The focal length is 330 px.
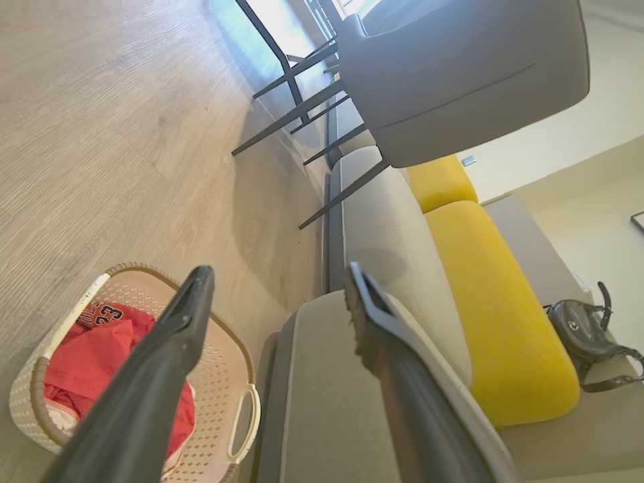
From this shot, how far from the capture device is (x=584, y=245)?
240.1 cm

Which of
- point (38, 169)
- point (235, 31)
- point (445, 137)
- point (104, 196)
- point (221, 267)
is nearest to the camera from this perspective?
point (38, 169)

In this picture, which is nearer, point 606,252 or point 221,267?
point 221,267

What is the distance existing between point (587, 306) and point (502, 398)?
0.72 m

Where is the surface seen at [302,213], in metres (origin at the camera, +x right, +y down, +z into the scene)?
(-0.083, -0.119, 1.359)

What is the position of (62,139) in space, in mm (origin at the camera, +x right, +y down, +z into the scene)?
(-487, -192, 550)

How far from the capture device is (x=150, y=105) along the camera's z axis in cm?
79.6

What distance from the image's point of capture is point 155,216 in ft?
2.22

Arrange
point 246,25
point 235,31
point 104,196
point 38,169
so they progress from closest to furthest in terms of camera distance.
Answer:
point 38,169 < point 104,196 < point 235,31 < point 246,25

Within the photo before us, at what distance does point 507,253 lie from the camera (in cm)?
188.4

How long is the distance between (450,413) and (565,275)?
2.37 metres

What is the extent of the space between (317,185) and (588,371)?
1.48 m

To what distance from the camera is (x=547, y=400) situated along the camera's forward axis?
1.36 metres

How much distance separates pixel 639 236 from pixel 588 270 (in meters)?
0.39

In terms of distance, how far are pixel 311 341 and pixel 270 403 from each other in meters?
0.15

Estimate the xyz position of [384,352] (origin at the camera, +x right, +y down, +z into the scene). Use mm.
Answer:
(15, 28, 84)

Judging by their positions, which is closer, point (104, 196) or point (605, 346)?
point (104, 196)

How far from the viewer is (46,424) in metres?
0.28

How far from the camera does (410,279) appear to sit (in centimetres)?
108.0

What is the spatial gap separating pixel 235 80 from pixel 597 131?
269.8 centimetres

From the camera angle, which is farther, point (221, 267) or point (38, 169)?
point (221, 267)

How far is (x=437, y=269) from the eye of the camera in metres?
1.46

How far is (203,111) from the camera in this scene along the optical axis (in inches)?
39.46
